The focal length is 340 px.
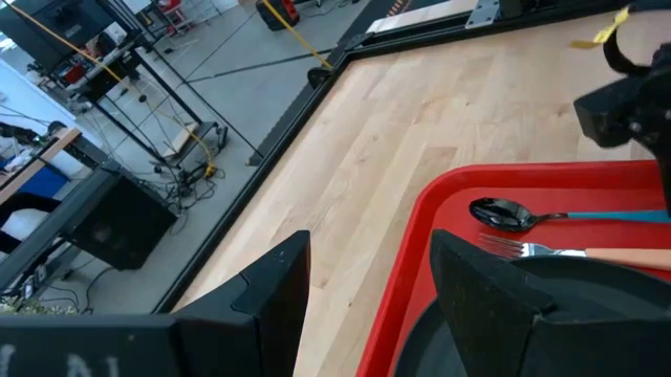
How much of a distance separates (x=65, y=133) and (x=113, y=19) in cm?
86.8

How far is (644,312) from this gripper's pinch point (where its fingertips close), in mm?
272

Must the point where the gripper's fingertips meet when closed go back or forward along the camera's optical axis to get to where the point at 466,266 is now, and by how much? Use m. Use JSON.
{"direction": "back", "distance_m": 0.029}

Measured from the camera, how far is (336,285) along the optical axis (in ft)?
1.396

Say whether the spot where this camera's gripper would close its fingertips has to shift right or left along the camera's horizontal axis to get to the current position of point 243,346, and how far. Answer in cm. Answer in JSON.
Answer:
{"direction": "left", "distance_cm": 2.5}

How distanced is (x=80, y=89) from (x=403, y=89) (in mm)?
2613

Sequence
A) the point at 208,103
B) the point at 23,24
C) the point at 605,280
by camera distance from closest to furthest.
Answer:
the point at 605,280, the point at 23,24, the point at 208,103

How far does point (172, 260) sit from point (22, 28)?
5.582 feet

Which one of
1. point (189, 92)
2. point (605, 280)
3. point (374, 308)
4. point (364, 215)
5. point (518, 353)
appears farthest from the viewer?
point (189, 92)

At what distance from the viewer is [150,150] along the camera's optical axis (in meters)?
2.825

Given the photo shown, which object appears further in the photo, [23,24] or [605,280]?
[23,24]

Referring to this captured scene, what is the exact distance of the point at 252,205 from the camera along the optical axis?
2.054ft

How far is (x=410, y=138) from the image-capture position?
53.8cm

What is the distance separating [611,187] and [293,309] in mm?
386

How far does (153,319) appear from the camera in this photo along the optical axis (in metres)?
0.036

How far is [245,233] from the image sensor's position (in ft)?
1.911

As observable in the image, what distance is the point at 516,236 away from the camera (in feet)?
1.166

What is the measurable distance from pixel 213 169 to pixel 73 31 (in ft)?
4.150

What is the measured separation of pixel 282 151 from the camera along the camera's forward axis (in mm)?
696

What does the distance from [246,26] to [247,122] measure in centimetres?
297.0

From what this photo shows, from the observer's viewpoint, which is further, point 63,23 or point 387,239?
point 63,23

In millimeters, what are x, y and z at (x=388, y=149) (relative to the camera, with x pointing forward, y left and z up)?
(548, -81, 69)

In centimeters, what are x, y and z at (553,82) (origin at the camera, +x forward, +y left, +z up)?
(47.2, -30.2, 15.4)

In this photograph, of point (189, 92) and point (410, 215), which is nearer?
point (410, 215)

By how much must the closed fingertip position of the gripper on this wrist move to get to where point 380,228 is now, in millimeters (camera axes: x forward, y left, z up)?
(341, -46, -30)

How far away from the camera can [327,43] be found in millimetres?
3360

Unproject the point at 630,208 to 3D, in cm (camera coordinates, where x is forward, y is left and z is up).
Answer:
(31.9, -27.9, -1.6)
